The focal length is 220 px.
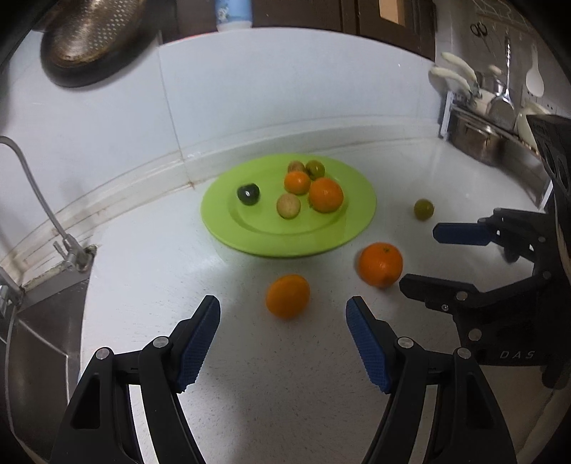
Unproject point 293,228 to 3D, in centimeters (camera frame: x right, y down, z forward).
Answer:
(1.1, -1.4, 23.7)

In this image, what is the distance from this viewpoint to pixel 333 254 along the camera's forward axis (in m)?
0.216

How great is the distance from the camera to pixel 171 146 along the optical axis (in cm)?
29.7

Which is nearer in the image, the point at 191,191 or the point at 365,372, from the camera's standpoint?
the point at 365,372

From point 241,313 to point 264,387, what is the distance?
0.066m

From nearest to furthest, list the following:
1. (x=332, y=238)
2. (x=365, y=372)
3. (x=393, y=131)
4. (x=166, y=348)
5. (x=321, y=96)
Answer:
(x=166, y=348)
(x=365, y=372)
(x=332, y=238)
(x=321, y=96)
(x=393, y=131)

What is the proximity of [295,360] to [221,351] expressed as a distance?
0.191 feet

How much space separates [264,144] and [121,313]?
33.2 centimetres

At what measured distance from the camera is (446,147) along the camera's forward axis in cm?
45.5

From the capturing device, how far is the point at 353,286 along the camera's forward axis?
18.7 centimetres

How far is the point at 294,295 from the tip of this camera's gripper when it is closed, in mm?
30

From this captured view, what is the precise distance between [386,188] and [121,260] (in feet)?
1.265

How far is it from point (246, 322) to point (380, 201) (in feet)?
0.749

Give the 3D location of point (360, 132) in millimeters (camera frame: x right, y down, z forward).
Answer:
(167, -234, 406)

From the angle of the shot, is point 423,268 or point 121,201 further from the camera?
point 121,201

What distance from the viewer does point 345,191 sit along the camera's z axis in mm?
274

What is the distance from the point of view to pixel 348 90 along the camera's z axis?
13.53 inches

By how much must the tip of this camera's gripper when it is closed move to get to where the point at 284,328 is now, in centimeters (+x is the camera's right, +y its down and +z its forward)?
(0.2, 3.4, 3.5)

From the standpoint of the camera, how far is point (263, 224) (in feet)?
0.807

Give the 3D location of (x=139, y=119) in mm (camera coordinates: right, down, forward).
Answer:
(-218, -186, 242)

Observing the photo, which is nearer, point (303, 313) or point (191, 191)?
point (303, 313)

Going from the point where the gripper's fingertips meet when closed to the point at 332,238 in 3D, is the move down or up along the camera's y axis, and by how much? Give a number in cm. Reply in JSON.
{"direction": "up", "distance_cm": 3.8}

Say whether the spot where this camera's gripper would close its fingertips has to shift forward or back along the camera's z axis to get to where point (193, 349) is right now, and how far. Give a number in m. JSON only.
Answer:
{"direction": "back", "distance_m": 0.056}

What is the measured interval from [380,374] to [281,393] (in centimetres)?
9.6

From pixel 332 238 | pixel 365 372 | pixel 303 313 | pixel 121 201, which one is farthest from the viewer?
pixel 121 201

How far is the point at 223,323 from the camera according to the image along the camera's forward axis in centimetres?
17.0

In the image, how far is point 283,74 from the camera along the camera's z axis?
28.6 cm
